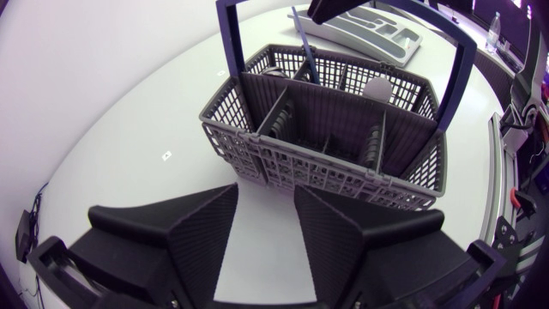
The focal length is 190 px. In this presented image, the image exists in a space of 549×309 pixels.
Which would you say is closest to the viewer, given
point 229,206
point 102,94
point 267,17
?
point 229,206

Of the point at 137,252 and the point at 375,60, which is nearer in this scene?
the point at 137,252

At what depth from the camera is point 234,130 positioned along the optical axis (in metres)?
0.163

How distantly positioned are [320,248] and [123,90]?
2.217ft

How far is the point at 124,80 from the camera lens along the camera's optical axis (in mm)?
479

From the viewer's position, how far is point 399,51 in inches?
14.43

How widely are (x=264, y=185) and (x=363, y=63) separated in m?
0.198

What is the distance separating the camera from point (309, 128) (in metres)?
0.229

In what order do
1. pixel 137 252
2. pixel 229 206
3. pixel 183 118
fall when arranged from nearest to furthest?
pixel 137 252, pixel 229 206, pixel 183 118

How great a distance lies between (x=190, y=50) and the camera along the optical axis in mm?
569

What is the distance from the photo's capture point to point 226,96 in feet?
0.660

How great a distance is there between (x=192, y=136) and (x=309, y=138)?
7.89 inches

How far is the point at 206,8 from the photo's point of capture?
54.9 centimetres

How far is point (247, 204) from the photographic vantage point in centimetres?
23.7

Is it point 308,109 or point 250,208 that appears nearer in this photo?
point 308,109

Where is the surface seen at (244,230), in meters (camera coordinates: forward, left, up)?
(0.217, 0.026, -0.110)

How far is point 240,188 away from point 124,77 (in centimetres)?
53.8

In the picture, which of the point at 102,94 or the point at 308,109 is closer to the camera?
the point at 308,109

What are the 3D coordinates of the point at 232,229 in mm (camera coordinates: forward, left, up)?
(219, 42, -110)

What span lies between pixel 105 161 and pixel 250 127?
0.361 m

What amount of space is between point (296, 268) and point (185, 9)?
2.375 feet

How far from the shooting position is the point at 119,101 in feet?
1.548

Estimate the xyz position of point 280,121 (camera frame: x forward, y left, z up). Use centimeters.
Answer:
(19.0, -1.4, 1.8)
